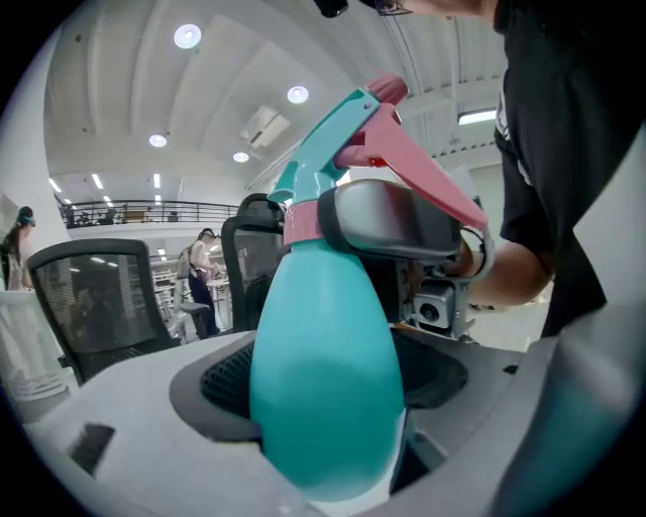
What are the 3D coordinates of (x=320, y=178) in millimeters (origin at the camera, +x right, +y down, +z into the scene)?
(-2, -53, 95)

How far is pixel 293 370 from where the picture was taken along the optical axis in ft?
0.21

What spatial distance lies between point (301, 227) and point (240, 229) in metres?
0.52

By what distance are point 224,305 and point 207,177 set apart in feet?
15.55

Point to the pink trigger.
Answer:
(424, 173)

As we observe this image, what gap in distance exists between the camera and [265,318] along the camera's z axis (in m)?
0.08

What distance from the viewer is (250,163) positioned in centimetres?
512.5

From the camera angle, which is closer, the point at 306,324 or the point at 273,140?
the point at 306,324

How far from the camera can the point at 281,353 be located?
6.8 cm

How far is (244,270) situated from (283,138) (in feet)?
18.62

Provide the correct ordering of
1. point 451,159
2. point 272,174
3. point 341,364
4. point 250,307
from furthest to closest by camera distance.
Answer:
point 272,174, point 451,159, point 250,307, point 341,364

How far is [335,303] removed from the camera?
0.08 meters

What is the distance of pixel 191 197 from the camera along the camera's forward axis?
3.90m

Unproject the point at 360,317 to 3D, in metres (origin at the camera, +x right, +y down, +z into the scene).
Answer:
(0.019, 0.031, 0.075)

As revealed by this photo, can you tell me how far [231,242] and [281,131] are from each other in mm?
5348

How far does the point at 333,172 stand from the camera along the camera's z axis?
0.10m

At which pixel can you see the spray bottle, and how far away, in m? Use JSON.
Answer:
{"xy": [323, 375], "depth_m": 0.062}

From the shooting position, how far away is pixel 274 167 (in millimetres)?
4813

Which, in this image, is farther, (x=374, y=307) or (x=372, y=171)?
(x=372, y=171)
